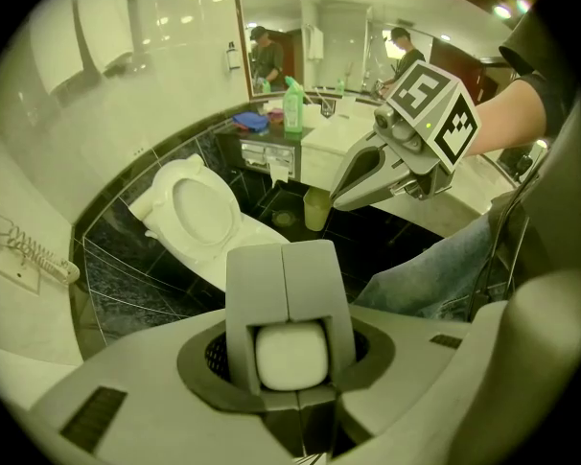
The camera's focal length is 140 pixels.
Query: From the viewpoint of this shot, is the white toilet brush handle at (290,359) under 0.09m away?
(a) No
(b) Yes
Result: b
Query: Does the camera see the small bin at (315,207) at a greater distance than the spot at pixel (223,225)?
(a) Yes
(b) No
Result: a
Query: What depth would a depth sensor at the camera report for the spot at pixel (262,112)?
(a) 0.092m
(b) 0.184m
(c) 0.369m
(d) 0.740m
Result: d
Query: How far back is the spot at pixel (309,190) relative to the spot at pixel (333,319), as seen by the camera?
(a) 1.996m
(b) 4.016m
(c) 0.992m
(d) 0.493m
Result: c
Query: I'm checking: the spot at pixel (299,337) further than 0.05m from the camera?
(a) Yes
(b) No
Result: a
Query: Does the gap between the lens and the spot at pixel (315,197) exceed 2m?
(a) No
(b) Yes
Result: a
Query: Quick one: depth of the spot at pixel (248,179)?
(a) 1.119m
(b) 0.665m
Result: a
